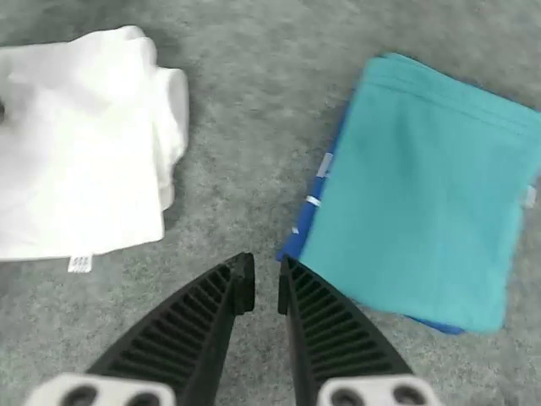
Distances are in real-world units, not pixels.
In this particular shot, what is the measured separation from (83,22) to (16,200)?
0.13 meters

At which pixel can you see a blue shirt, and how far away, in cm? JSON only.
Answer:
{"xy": [302, 225], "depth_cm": 27.9}

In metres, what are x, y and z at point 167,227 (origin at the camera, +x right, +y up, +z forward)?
(-0.082, -0.018, 0.283)

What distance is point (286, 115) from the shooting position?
0.29 m

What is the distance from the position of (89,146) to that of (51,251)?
79 mm

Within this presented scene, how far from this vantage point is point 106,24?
0.899 feet

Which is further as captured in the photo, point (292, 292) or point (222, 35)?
point (222, 35)

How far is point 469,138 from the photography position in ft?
0.87

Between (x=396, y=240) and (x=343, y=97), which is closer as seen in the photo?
(x=396, y=240)

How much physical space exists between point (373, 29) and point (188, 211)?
20.1cm

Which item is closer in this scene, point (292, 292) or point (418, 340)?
point (292, 292)

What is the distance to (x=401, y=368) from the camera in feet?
0.27

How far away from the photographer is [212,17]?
0.28 metres

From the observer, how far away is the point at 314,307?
0.10m

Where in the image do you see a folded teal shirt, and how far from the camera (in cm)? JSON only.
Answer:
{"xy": [432, 203], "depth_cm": 26.4}

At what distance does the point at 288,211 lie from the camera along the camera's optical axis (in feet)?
0.97

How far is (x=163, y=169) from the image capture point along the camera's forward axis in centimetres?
28.2

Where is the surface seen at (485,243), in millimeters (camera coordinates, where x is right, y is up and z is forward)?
(141, -27, 260)

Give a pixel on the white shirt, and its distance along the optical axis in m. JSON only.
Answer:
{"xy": [76, 168], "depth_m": 0.273}

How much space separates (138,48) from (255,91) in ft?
0.29
